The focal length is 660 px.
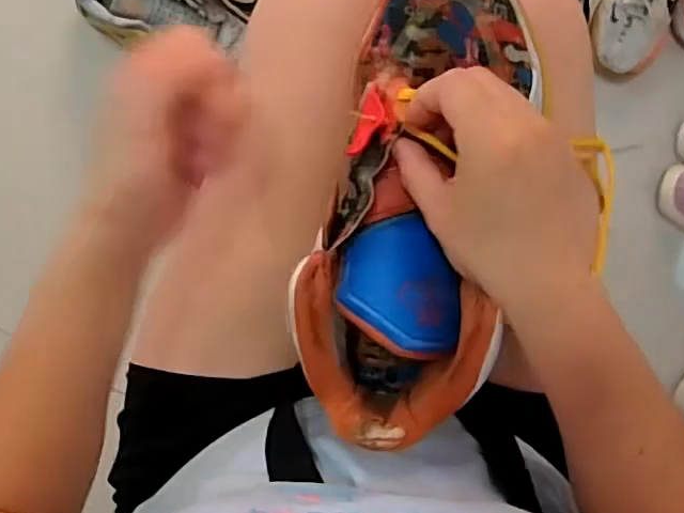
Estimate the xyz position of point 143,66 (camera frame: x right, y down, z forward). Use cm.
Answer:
(-9.7, -9.1, 30.1)

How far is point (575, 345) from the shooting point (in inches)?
12.15

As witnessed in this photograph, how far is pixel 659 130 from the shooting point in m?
0.95

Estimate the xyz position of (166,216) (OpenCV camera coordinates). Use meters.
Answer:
(-0.089, -0.019, 0.326)

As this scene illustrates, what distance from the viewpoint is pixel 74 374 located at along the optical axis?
325mm

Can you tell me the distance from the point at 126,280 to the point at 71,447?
0.354 feet

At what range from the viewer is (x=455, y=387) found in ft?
1.10

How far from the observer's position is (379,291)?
13.83 inches

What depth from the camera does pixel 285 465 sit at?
371 millimetres

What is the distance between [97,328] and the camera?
1.069ft

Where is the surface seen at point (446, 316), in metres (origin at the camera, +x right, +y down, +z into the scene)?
(0.057, 0.034, 0.356)

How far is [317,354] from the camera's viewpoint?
0.34m

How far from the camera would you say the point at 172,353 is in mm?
438

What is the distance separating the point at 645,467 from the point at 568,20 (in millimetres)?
285

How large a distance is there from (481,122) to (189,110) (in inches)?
5.49
